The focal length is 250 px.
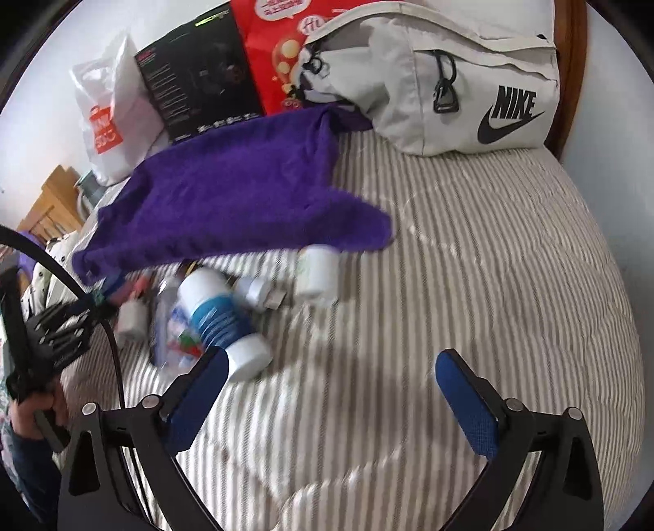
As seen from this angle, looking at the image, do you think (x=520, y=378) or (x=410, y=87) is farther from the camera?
(x=410, y=87)

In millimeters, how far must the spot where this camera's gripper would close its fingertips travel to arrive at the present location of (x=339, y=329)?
35

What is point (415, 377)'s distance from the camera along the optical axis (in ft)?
0.460

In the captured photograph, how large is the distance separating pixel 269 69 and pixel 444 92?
25.0 cm

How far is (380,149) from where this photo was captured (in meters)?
0.265

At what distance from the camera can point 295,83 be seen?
0.279 meters

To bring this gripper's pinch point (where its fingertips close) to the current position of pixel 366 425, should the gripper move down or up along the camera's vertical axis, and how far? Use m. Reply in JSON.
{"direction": "down", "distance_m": 0.051}

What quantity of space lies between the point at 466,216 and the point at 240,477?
0.271 m

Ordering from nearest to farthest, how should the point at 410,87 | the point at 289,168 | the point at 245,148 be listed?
1. the point at 410,87
2. the point at 289,168
3. the point at 245,148

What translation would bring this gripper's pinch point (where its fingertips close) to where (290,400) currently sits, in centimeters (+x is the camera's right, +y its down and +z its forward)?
(-2.7, 4.0, 1.4)

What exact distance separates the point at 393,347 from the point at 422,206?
0.427 ft

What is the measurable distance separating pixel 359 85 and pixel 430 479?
0.338 m

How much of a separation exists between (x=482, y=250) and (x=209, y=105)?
456 mm

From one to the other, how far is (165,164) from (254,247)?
11.27 inches

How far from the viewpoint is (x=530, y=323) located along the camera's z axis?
0.142m

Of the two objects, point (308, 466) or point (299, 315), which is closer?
point (308, 466)

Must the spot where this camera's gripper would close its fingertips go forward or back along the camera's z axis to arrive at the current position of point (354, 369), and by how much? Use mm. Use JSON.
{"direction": "forward", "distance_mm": 20}

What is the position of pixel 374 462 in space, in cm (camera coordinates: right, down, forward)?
(2.5, 10.8, 11.7)

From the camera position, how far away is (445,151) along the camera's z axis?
25.0cm

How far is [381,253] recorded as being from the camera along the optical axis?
0.189 m

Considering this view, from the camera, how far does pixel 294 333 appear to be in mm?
166

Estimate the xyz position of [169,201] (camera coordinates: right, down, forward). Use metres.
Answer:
(-0.216, -0.102, 0.273)

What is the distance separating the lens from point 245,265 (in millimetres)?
201

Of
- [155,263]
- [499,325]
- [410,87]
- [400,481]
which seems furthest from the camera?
[155,263]

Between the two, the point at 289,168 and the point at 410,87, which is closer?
the point at 410,87

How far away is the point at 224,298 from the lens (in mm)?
150

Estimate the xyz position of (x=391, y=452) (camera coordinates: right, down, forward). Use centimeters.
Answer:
(3.5, 10.2, 11.9)
